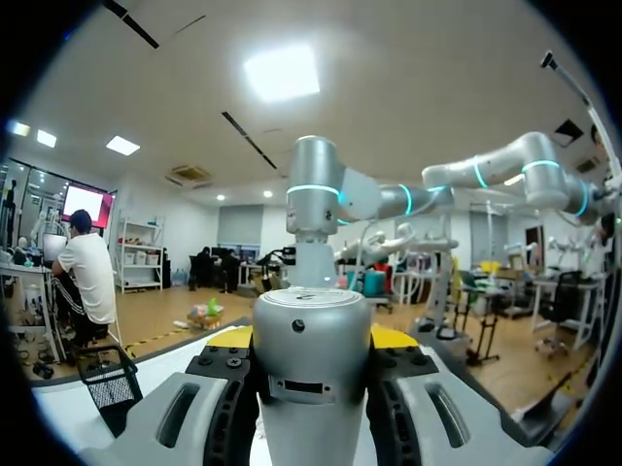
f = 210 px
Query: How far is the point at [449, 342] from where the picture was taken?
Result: Around 1.38 m.
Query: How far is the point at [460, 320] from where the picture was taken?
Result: Around 2.13 m.
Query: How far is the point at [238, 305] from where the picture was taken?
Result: Around 3.59 m.
